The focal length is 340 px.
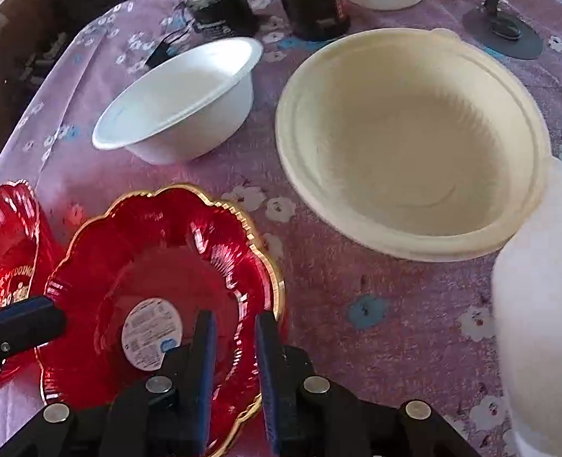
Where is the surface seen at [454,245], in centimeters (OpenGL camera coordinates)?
(7.0, -0.6, -12.1)

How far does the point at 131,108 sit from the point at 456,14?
1.034 feet

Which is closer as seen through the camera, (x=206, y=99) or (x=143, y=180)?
(x=206, y=99)

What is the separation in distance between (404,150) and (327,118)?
0.051 m

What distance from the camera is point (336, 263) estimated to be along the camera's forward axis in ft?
0.571

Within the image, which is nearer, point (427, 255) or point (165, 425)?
point (165, 425)

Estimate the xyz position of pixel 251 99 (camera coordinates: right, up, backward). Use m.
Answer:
(-0.019, 0.090, -0.220)

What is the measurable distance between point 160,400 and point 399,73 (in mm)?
228

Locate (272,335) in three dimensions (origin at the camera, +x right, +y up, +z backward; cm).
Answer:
(-0.2, -3.5, -10.7)

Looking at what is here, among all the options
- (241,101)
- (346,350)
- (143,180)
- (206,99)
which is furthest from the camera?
(143,180)

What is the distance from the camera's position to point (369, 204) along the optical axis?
183mm

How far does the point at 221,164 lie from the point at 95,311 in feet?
0.425

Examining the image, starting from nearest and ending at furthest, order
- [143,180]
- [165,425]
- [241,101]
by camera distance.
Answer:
[165,425] < [241,101] < [143,180]

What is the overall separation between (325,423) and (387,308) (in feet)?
0.325

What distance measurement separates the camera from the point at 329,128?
0.621ft

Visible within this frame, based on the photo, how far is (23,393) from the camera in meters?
0.179

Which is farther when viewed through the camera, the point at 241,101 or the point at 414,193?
the point at 241,101

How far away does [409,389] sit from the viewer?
0.448ft

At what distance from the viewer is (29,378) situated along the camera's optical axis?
184 millimetres

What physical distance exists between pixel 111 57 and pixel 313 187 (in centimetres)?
39.7

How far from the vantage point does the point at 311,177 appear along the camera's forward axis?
15.2 cm

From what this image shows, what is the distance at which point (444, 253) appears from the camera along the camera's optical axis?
121mm

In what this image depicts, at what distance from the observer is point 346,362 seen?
150mm
